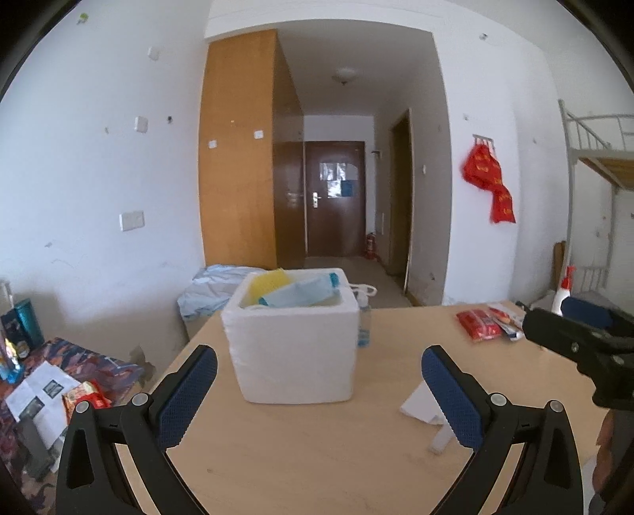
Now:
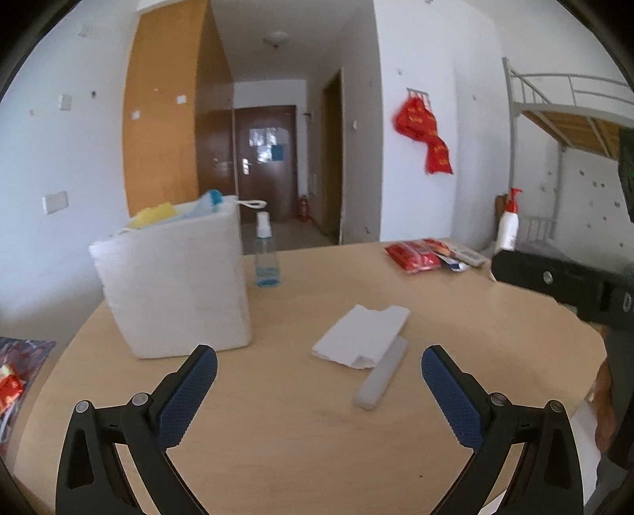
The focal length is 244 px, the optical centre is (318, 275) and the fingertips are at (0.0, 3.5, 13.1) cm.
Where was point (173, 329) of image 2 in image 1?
[291, 385]
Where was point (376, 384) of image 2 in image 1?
[444, 436]
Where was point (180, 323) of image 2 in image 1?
[299, 382]
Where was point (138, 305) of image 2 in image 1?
[264, 366]
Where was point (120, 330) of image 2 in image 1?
[238, 381]
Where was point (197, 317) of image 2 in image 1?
[314, 379]
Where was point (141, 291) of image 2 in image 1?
[271, 357]
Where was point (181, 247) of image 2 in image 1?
[316, 331]
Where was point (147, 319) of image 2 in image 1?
[269, 376]
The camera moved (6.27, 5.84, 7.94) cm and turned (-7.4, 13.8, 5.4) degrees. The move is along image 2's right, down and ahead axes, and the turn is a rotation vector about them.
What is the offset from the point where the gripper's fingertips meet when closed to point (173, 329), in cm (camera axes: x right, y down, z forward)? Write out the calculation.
In image 1: (291, 385)
Lens distortion: too large to triangulate
Estimated depth ≈ 23.7 cm
Right of the camera ≈ -16.4 cm
Down from the camera ≈ 6.1 cm
From the fingertips = (right, down, depth) - fingertips = (-16.4, 6.1, 23.7) - (0.0, 3.5, 13.1) = (-16.4, 2.6, 10.6) cm
Between the fingers? no
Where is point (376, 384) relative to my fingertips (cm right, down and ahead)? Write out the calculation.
In image 1: (444, 436)
Lens distortion: too large to triangulate
Estimated depth ≈ 21.7 cm
Right of the camera ≈ 5.6 cm
Down from the camera ≈ 10.6 cm
From the fingertips = (right, down, depth) - fingertips = (5.6, 10.6, 21.7) - (0.0, 3.5, 13.1) = (5.6, 7.1, 8.6) cm
Between the fingers? no
